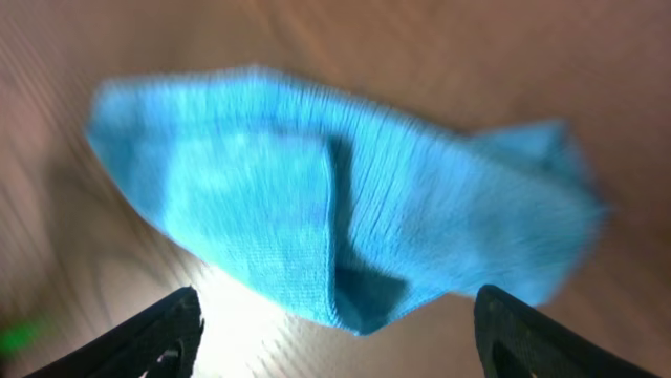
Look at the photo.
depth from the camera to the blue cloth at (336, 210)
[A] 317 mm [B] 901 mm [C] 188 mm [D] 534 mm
[C] 188 mm
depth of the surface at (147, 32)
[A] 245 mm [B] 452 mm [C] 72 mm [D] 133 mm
[A] 245 mm
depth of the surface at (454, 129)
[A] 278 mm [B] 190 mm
[B] 190 mm
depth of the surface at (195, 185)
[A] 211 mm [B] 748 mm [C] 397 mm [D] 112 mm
[A] 211 mm
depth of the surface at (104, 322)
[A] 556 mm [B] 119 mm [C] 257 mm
[C] 257 mm
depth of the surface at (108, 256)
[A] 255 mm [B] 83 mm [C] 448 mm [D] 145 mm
[A] 255 mm
